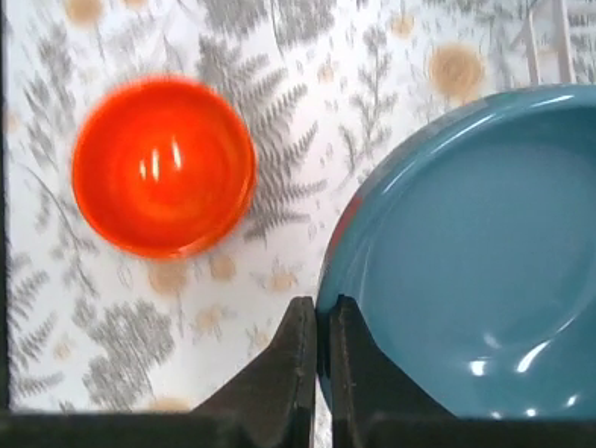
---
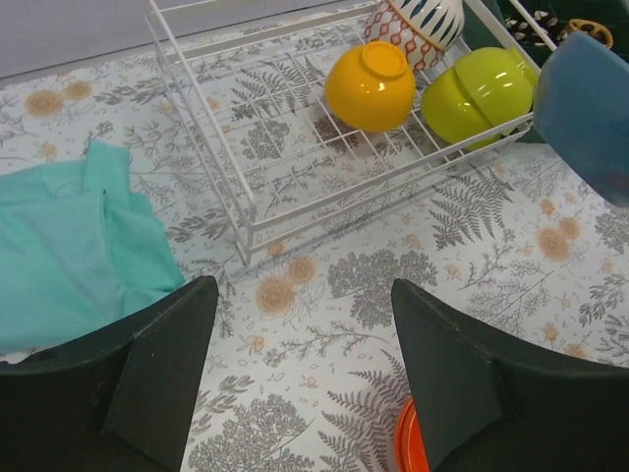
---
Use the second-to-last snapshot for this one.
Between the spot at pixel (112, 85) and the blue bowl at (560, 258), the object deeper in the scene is the spot at pixel (112, 85).
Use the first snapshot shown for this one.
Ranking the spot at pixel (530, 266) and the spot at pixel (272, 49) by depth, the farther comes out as the spot at pixel (272, 49).
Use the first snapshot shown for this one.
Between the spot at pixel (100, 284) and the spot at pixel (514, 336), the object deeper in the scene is the spot at pixel (100, 284).
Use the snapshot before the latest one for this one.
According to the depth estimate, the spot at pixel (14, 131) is 45 cm from the camera.
